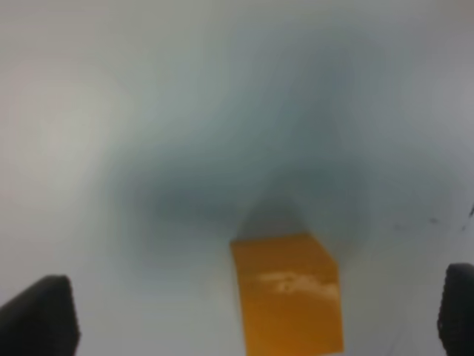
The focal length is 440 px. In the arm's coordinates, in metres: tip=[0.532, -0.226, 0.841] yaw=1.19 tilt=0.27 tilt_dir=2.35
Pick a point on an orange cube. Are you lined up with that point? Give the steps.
Orange cube: pixel (289, 291)
Going straight down, the gripper lands at: (224, 220)
Error right in the picture: about 0.022 m
Error up in the picture: about -0.019 m
Picture right, in the arm's axes = (cos(yaw), sin(yaw)) = (cos(1.19), sin(1.19)) = (0.372, 0.928)
Picture up, in the arm's axes = (-sin(yaw), cos(yaw)) = (-0.928, 0.372)
Move = error right * picture right + error up * picture up = 0.022 * (0.372, 0.928) + (-0.019) * (-0.928, 0.372) = (0.026, 0.013) m
Target = tip + move = (0.532, -0.226) + (0.026, 0.013) = (0.558, -0.213) m
Length of the move = sqrt(0.026^2 + 0.013^2) = 0.029 m
Lined up (within 0.02 m)? 0.029 >= 0.02, so no
